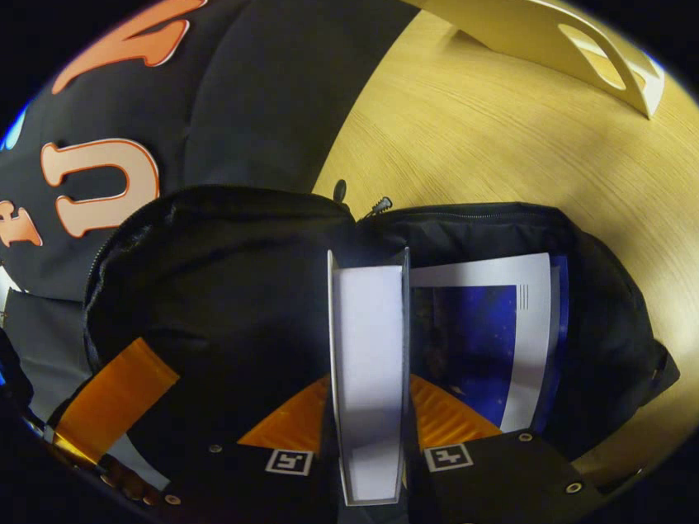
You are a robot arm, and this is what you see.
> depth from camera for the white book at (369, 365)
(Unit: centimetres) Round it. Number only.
11
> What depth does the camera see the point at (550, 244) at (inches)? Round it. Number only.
6
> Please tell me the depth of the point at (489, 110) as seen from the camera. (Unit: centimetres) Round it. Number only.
20
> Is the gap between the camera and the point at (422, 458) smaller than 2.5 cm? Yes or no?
no
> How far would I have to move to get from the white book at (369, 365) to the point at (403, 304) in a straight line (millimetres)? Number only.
33
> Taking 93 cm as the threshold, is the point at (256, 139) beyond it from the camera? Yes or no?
no
